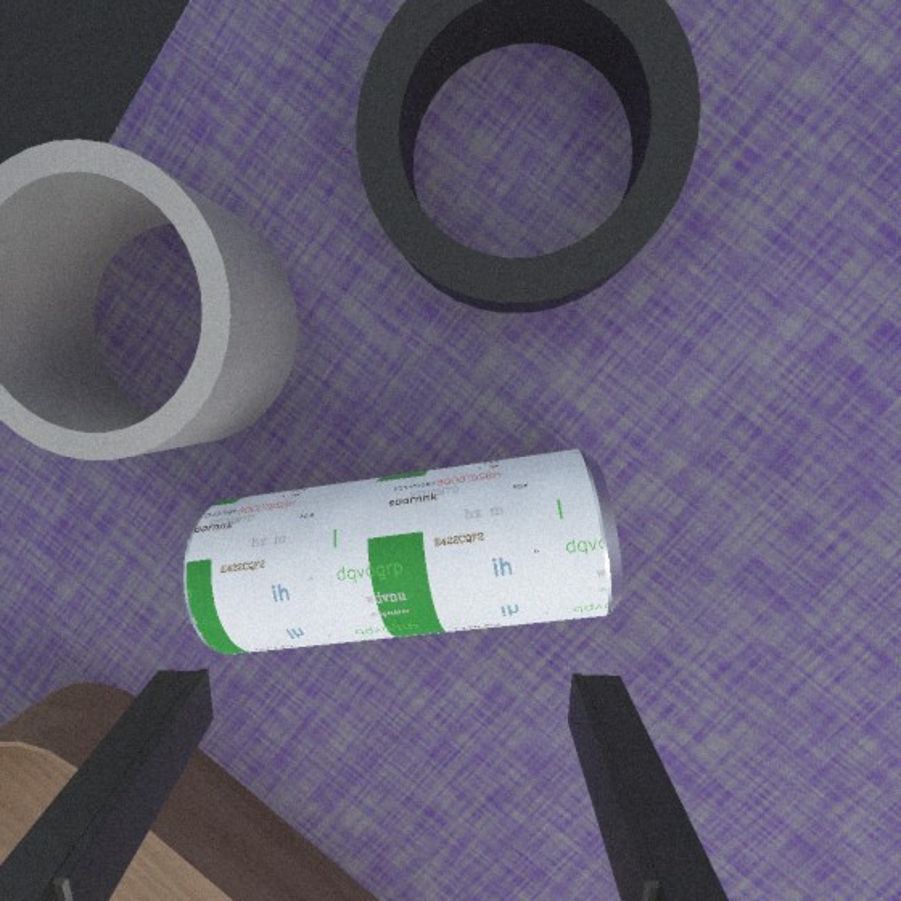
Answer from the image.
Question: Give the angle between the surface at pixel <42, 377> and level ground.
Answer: 90°.

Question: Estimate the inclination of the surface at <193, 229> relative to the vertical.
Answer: 90°.

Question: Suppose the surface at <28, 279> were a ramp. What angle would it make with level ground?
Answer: 90°.

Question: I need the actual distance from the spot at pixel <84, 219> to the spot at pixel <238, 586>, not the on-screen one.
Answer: 13.7 cm.

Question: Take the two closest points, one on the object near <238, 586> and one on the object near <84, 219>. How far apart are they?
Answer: 2.3 cm.

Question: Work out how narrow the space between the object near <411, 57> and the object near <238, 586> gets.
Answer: 4.8 cm.

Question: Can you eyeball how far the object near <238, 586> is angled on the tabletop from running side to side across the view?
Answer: 9°.

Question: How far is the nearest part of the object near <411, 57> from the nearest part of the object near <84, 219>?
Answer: 4.2 cm.

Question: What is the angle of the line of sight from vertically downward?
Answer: 10°.

